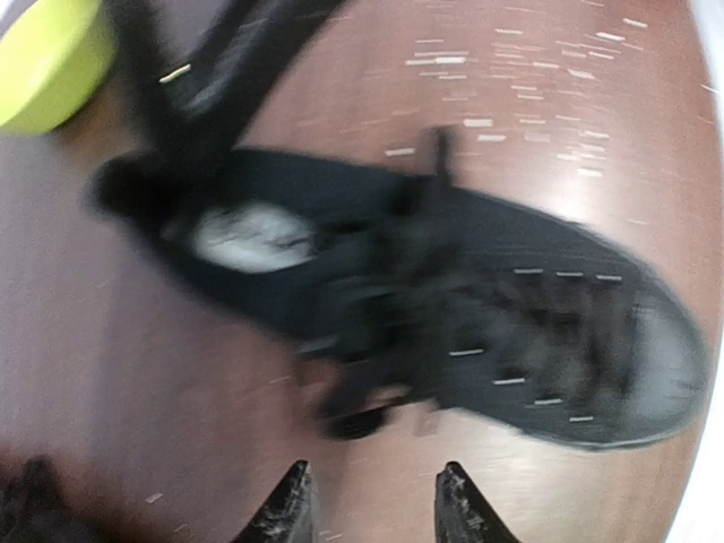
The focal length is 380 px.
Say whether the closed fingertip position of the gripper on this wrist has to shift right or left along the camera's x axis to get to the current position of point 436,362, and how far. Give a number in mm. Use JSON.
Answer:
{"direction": "right", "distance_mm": 19}

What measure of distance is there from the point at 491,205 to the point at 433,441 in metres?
0.103

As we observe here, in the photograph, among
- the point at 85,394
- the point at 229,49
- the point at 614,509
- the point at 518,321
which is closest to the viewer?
the point at 229,49

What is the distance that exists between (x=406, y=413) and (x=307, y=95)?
0.160m

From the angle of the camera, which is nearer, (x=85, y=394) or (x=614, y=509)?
(x=614, y=509)

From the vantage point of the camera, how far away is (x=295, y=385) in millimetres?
163

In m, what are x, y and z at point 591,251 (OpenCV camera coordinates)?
(0.084, -0.012, 0.129)

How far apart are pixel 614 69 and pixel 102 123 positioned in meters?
0.313

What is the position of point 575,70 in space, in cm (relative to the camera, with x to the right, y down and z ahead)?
(11.3, -11.8, 16.9)

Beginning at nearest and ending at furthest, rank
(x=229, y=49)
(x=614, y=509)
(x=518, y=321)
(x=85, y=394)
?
(x=229, y=49)
(x=518, y=321)
(x=614, y=509)
(x=85, y=394)

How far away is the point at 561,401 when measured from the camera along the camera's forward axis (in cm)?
11.0

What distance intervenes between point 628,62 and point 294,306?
9.18 inches

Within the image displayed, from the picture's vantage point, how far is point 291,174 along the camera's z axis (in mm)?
127

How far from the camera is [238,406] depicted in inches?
6.43

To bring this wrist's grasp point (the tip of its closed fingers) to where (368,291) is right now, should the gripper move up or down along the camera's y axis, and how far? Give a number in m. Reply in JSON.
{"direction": "up", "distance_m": 0.050}

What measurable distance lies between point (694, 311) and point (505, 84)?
158mm

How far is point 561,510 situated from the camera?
0.149 meters

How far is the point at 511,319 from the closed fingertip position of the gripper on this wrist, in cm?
6.2

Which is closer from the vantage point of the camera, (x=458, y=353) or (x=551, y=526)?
(x=458, y=353)

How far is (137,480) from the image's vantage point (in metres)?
0.163

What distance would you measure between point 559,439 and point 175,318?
6.92 inches

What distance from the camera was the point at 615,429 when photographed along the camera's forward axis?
11.2cm

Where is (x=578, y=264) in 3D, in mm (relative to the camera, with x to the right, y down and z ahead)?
(76, -7, 127)

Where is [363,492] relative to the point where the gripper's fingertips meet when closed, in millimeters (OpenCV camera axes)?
(-5, 43, 63)

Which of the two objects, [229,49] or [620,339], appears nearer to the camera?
[229,49]

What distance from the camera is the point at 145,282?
17.2cm

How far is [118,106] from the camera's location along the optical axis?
7.25 inches
